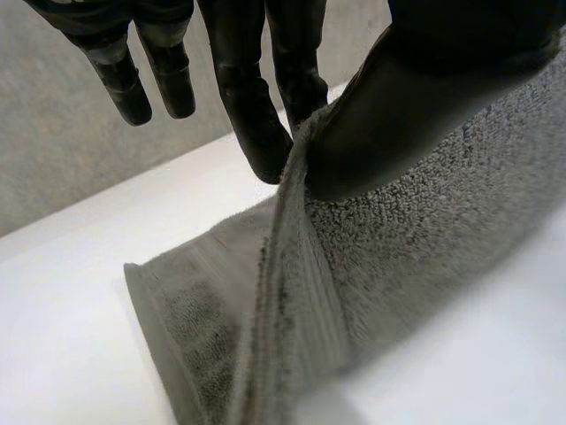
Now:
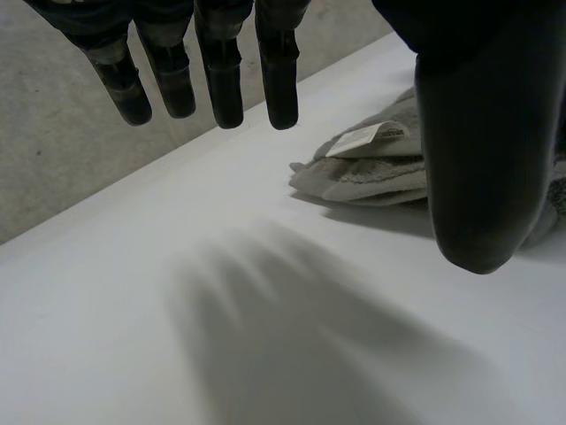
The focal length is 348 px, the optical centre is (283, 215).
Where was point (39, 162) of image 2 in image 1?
[115, 134]
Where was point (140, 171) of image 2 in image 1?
[197, 150]
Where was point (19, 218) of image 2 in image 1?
[93, 181]
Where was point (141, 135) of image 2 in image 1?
[201, 119]
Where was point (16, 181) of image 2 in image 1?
[95, 149]
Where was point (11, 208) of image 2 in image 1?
[87, 172]
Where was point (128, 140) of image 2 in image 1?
[190, 122]
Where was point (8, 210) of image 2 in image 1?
[85, 173]
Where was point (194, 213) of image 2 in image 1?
[267, 199]
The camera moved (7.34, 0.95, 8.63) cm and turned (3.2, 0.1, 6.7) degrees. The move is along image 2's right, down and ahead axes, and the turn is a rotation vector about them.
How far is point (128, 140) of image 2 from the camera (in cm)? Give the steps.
In image 1: (190, 122)
Lens distortion: small
Without the rotation = (190, 122) rotated by (-3.2, -0.1, -6.7) degrees = (182, 154)
Parallax in x = 182 - 128 = 54 px
Pixels from centre = 182 - 283 = -101 px
Depth = (focal length · move right - pixels from centre · move ahead) / parallax = (348 · 7.34 - (-101) · 8.63) / 54 = (2554.32 - (-871.63)) / 54 = 3425.95 / 54 = 63.4 cm
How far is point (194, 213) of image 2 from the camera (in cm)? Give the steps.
In image 1: (267, 199)
Lens distortion: small
Without the rotation = (267, 199) rotated by (-3.2, -0.1, -6.7) degrees = (266, 220)
Parallax in x = 266 - 194 = 72 px
Pixels from centre = 266 - 283 = -17 px
Depth = (focal length · move right - pixels from centre · move ahead) / parallax = (348 · 7.34 - (-17) · 8.63) / 72 = (2554.32 - (-146.71)) / 72 = 2701.03 / 72 = 37.5 cm
